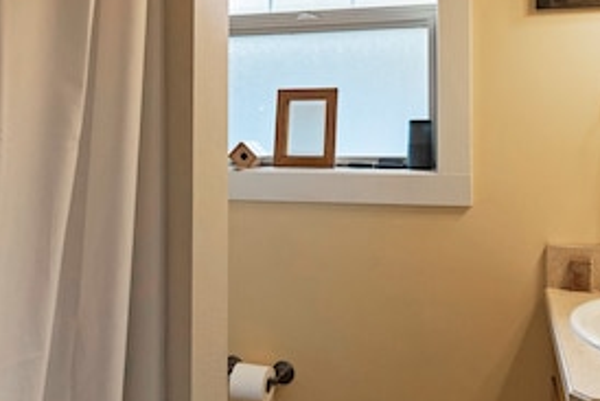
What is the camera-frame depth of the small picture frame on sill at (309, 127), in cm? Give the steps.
Opposite edges: (305, 88), (305, 167)
Physical span parallel to the image plane ≈ 25.8 cm
Apparent span = 167 − 88 = 79 px
Focal length ≈ 580 px
Depth = focal length × physical span / apparent span = 580 × 25.8 / 79 = 189.4 cm
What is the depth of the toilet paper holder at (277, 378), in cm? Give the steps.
Opposite edges: (226, 369), (294, 376)
Physical span parallel to the image plane ≈ 20.8 cm
Apparent span = √((294 − 226)² + (376 − 369)²) = 68 px
Depth = focal length × physical span / apparent span = 580 × 20.8 / 68 = 177.4 cm
